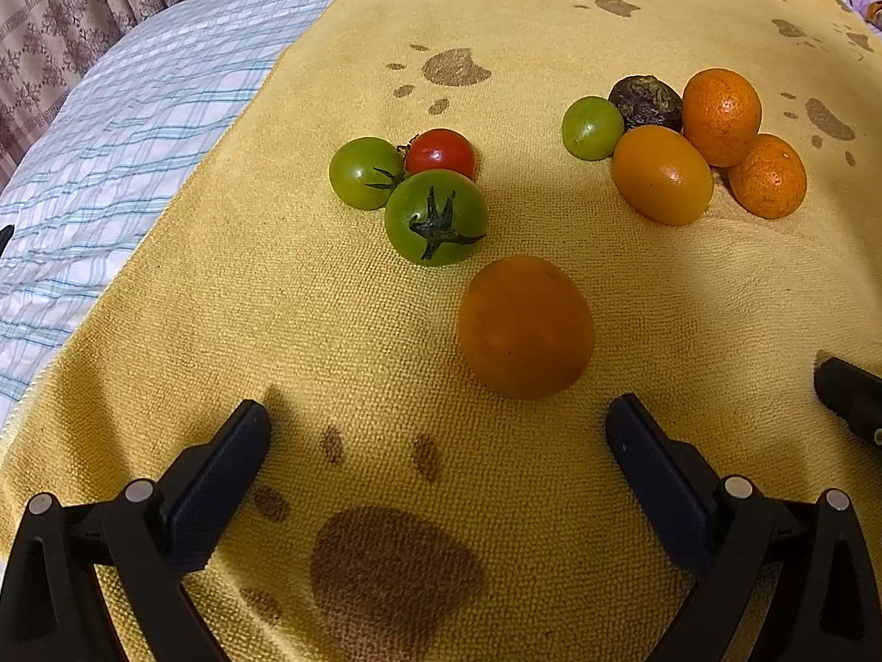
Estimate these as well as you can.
Before I do anything, I need to know how wide the orange fruit located at column 526, row 329 is.
(a) 0.061 m (b) 0.035 m
b
which one closer to camera, the orange fruit located at column 526, row 329 or the green fruit located at column 593, row 126?
(a) the green fruit (b) the orange fruit
b
I'm trying to figure out if the red tomato or the yellow paw-print blanket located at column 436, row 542 is closer to the camera. Which?
(a) the red tomato (b) the yellow paw-print blanket
b
